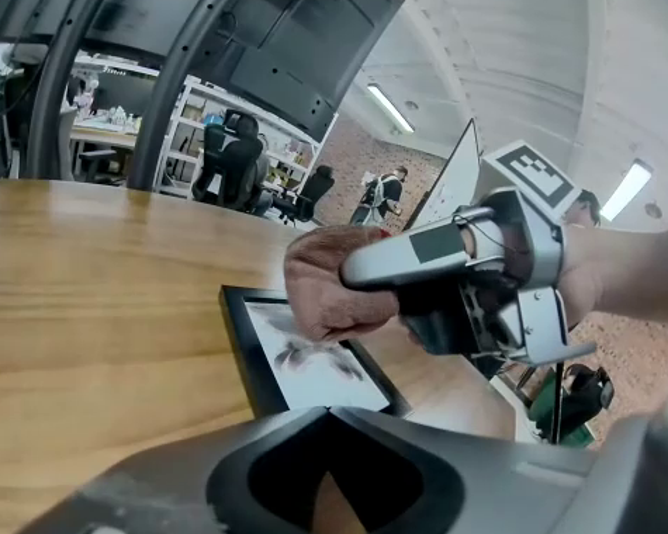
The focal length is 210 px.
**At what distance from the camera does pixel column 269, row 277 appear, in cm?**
24.9 cm.

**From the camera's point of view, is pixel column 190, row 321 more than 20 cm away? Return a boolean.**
false

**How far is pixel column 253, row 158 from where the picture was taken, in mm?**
1567 mm.

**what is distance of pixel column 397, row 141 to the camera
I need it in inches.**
Approximately 154.3 in.

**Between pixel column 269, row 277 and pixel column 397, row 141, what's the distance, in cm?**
That's roughly 463.7 cm.

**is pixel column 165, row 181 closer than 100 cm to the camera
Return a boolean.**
false

